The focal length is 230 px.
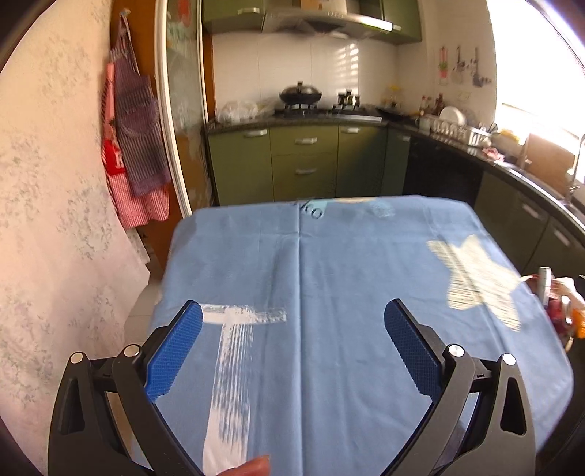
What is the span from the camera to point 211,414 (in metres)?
0.157

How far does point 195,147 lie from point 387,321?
128.2 cm

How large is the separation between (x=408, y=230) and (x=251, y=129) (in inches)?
49.12

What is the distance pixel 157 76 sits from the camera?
546 mm

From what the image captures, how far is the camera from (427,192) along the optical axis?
115.4cm

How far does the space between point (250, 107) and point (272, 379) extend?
176.2 centimetres

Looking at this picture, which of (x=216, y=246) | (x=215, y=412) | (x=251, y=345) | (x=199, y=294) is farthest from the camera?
(x=216, y=246)

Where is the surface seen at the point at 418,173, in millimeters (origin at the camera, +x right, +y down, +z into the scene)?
(797, -424, 1198)

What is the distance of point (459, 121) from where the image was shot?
1021mm

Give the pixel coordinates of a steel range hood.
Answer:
[325,23]

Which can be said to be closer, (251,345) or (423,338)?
(423,338)

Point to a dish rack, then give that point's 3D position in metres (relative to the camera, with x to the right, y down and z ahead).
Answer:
(457, 129), at (1.033, -0.691, 0.974)

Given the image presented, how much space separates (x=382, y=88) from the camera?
5.426 ft

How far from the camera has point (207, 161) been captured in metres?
1.362

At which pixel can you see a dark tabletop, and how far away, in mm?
(292,118), 1348 mm

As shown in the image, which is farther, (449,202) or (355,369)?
(449,202)

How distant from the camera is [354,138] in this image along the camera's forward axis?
1.423 meters

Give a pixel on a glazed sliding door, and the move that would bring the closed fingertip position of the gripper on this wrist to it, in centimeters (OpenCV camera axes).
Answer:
(182, 109), offset (-52.6, -67.8, 74.2)

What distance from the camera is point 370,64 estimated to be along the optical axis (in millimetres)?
1508

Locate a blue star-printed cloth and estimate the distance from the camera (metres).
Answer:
(347, 293), 0.278 metres

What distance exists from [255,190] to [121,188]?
36.70 inches

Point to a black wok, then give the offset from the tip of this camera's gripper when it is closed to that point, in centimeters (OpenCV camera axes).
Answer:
(300,95), offset (7.0, -105.7, 121.5)

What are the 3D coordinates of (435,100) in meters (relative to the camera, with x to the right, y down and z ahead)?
(1.170, -1.135, 1.273)
